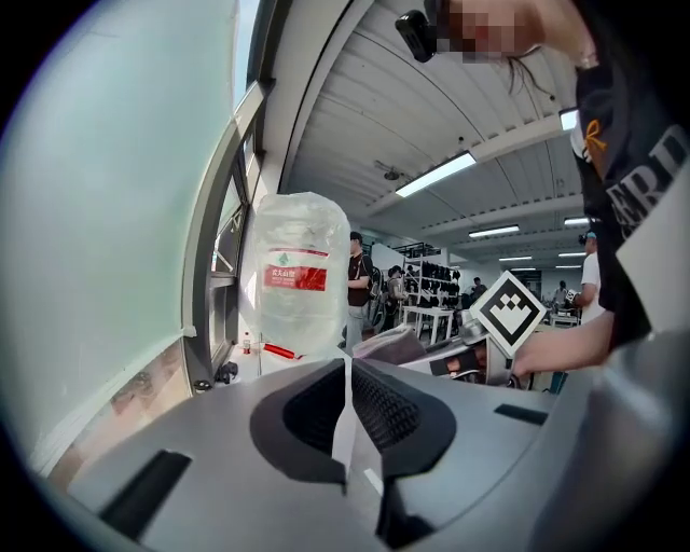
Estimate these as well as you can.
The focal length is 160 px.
(1) Give a pixel on any strip lights, and its distance along the optical axis in meters.
Solution: (435, 176), 1.65 m
